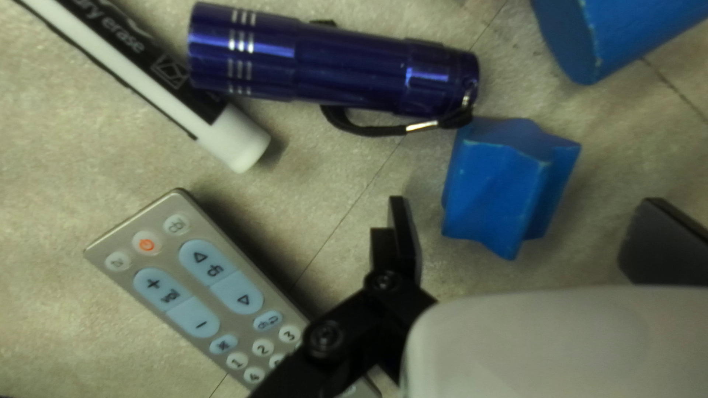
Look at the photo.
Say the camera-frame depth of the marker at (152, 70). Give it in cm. 11.7 cm.
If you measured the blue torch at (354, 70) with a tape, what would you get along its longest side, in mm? 85 mm.
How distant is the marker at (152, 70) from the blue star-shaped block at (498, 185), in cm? 11.4 cm.
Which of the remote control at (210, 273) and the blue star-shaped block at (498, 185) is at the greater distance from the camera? The remote control.
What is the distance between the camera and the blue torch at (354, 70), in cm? 11.7 cm.
